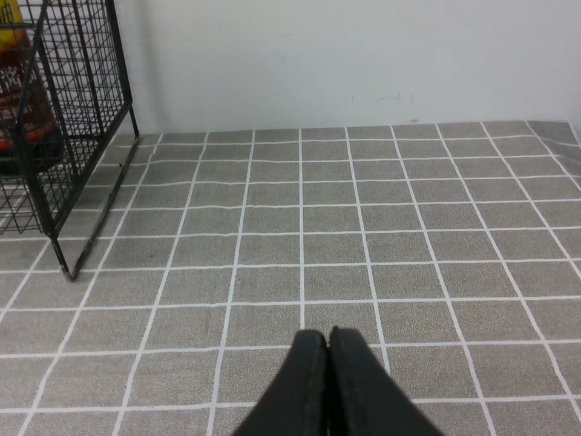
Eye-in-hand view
What's the camera depth reading for the spot at 498,324? Give it in millimeters. Somewhere near 345 millimetres.
The spot at 350,26 is how far from the camera? Give it in millimeters. Maybe 534 millimetres.
What's the distance between the spot at 119,237 and the spot at 540,97? Give it in millimeters. ~443 millimetres
Please estimate how far the spot at 434,152 lies from the spot at 498,324. Give it in millimeters. About 234 millimetres apart.
What depth would a depth sensor at the camera report for the spot at 434,152? Give it in millimeters. It's 537 millimetres away.
Estimate, in the real 3D scene, the distance from the spot at 408,136 to the spot at 350,26. Give it in millimeters. About 124 millimetres apart.
